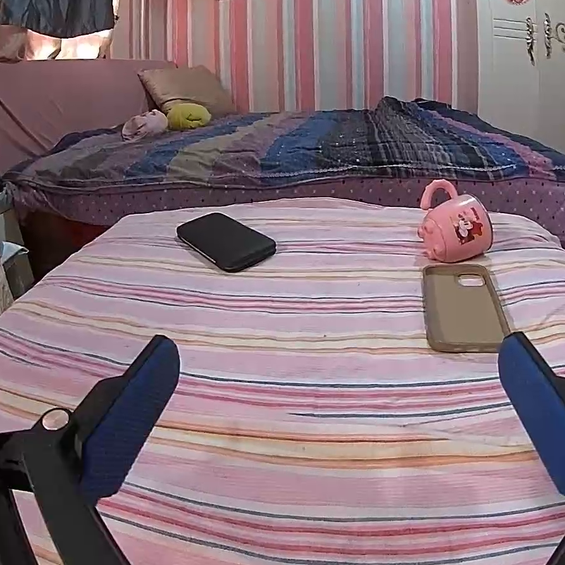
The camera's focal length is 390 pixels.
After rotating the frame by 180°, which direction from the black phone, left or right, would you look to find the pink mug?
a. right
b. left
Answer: b
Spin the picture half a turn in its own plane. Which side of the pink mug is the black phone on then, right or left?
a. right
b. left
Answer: a
